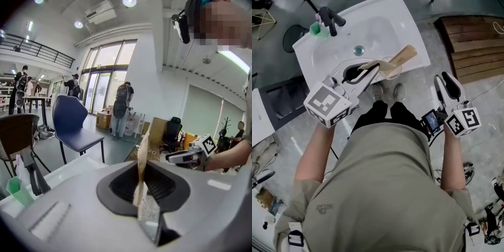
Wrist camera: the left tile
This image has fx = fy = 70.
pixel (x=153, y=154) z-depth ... 1.74 meters
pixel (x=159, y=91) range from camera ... 2.25 meters
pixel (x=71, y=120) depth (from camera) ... 0.78 meters
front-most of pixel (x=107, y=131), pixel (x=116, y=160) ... pixel (x=116, y=160)
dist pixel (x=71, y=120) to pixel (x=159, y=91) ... 2.57 meters
